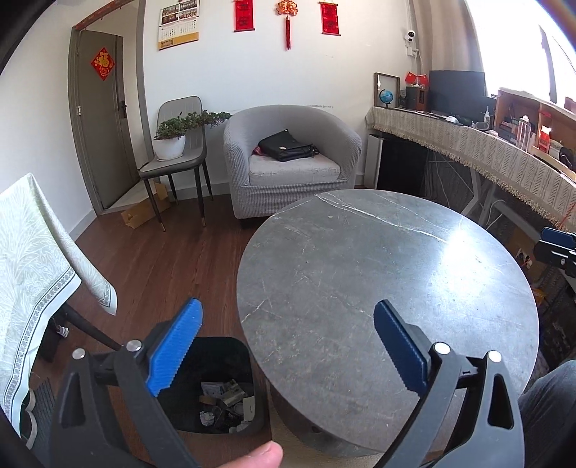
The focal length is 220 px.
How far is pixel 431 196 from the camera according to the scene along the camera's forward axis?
4.889 ft

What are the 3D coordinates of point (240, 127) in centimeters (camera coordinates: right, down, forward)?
(-25.3, -61.4, 109.6)

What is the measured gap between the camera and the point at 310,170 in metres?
1.079

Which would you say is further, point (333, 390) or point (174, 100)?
point (174, 100)

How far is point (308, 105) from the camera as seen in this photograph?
141.5 centimetres

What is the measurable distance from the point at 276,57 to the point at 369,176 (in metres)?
1.170

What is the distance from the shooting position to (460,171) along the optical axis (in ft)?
3.718

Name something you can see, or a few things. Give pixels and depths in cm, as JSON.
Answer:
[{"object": "grey chair", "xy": [180, 162], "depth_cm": 111.3}, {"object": "white pot", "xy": [169, 147], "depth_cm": 112.6}, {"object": "round grey marble table", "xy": [378, 272], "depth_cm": 25.8}]

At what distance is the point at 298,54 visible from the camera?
1.169 meters

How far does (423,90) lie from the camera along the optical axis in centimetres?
120.5

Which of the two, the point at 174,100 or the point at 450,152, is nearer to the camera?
the point at 450,152

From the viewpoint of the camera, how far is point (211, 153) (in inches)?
59.02

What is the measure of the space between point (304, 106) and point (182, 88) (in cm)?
91.5

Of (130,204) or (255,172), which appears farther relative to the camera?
(130,204)

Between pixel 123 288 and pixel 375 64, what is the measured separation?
7.419 feet

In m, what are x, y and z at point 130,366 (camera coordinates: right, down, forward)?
(-0.055, 0.045, 0.053)

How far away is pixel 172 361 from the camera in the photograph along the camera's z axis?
0.073 m

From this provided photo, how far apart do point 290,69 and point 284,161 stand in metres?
0.770
